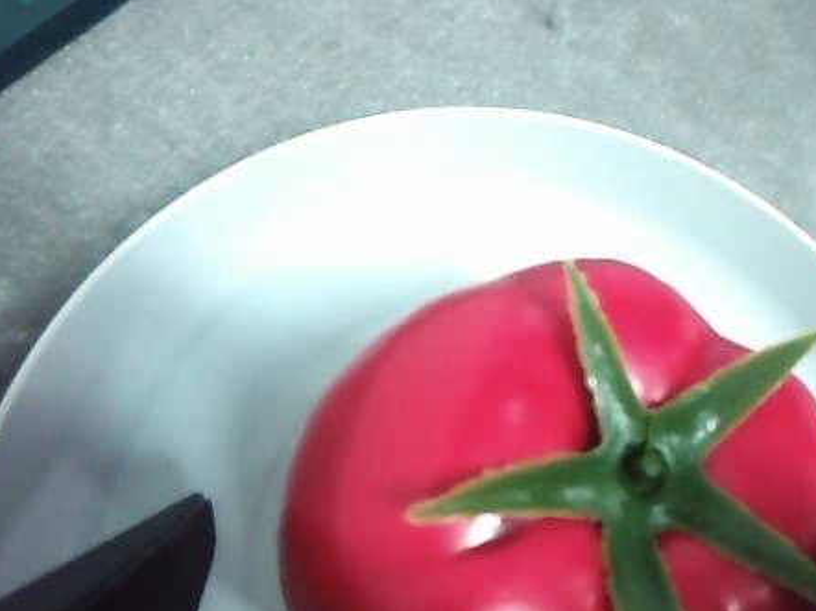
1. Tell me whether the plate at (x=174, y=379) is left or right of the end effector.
Going by the photo, left.
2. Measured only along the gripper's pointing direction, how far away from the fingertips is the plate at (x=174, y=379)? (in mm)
39 mm forward.
